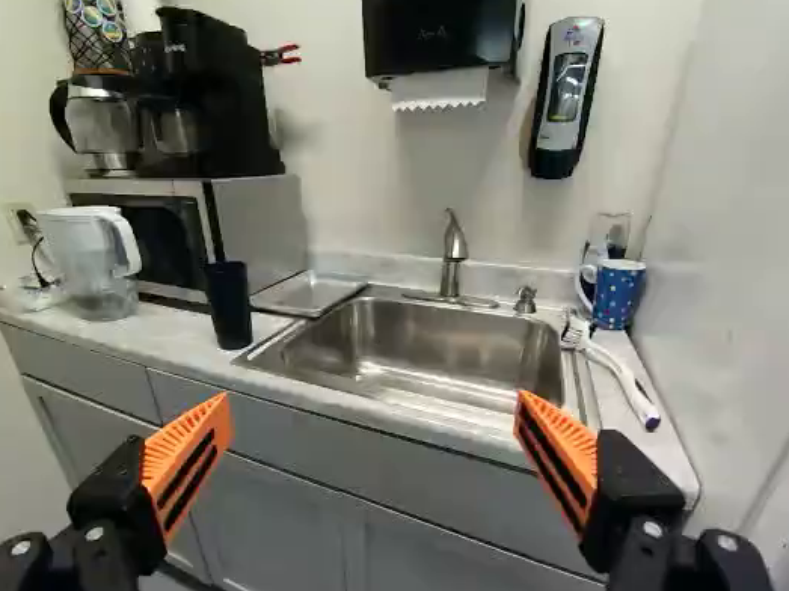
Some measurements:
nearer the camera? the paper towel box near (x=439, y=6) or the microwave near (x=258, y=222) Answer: The paper towel box
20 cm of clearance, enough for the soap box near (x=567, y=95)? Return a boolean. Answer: True
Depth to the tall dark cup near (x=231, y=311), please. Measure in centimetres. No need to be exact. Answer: 72 cm
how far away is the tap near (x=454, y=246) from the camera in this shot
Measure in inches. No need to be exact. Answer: 36 in
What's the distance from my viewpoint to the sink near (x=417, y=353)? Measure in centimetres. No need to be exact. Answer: 95 cm
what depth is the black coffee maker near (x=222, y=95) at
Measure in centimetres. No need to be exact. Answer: 82 cm
